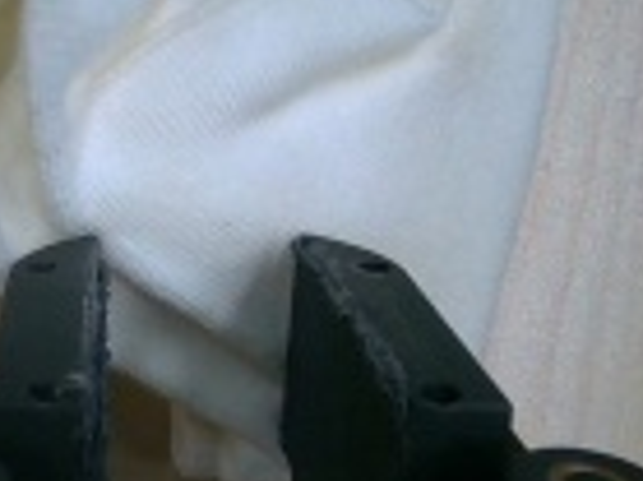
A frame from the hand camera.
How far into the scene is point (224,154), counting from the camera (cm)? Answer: 9.2 centimeters.
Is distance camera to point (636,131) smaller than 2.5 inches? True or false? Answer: False.
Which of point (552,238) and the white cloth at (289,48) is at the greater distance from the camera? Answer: Point (552,238).
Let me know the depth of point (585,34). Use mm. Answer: 154 millimeters.
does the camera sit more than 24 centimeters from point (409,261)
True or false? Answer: False.
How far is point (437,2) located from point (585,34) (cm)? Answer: 5.5 centimeters.
